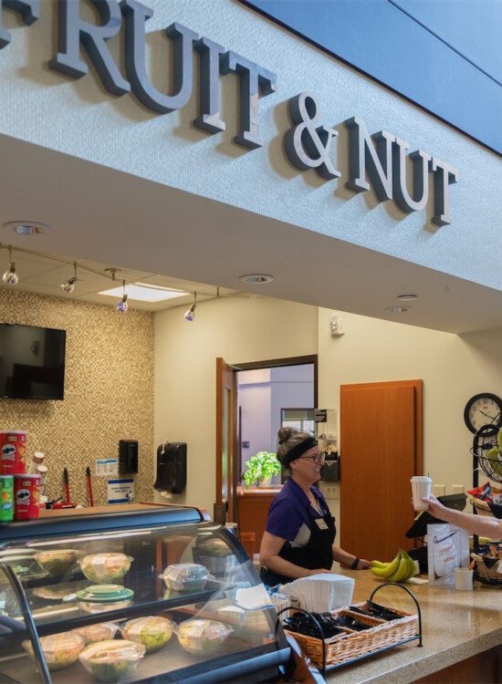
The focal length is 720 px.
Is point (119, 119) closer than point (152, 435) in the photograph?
Yes

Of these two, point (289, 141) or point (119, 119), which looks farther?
point (289, 141)

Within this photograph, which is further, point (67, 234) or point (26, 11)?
point (67, 234)

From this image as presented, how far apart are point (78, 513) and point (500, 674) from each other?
1.95m

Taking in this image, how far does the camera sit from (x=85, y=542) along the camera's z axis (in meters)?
2.05

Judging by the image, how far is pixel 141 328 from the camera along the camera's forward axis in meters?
8.06

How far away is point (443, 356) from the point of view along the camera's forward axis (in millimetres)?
5090

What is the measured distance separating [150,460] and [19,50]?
21.8ft

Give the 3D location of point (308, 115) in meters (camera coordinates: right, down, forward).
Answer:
(0.21, -0.82, 2.60)

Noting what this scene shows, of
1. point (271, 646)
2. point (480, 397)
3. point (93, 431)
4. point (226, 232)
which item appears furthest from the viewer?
point (93, 431)

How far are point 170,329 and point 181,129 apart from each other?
5.90 meters

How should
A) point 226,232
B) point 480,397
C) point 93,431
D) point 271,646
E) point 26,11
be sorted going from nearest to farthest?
point 26,11
point 271,646
point 226,232
point 480,397
point 93,431

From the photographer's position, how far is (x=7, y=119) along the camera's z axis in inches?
67.8

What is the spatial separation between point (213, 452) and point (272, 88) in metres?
5.31

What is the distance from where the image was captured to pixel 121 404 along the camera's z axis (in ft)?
25.6

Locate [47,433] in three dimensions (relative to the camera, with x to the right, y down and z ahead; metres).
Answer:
(-2.02, 0.91, 7.16)

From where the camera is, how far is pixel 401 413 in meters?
5.24

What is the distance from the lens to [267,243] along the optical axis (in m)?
2.73

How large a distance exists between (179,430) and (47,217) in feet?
18.1

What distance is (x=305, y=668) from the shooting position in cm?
214

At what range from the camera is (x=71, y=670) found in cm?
193

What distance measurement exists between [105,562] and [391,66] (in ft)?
7.57

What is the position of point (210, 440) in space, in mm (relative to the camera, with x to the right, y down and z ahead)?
(-415, 1011, 7344)
